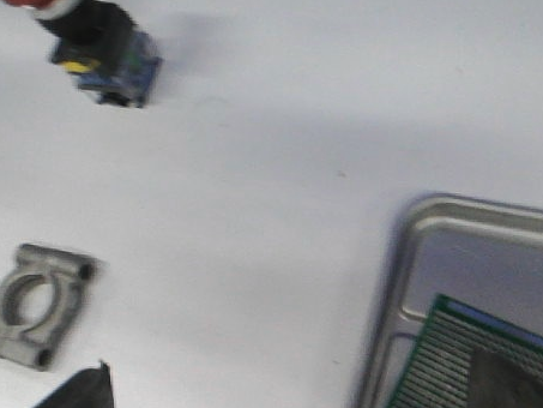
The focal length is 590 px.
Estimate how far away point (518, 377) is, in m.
0.100
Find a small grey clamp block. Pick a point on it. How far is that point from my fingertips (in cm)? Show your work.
Where the fingertips would meet: at (294, 405), depth ~ 11.7 cm
Small grey clamp block: at (4, 335), depth ~ 25.9 cm
Ahead = object depth - fingertip depth = 25.9 - 11.7 = 14.2 cm
Right of the fingertips ~ -12.3 cm
Down from the fingertips ~ 0.8 cm
Total distance = sqrt(ahead**2 + right**2 + down**2) = sqrt(14.2**2 + (-12.3)**2 + 0.8**2) = 18.8 cm
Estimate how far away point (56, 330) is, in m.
0.258
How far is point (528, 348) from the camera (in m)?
0.204
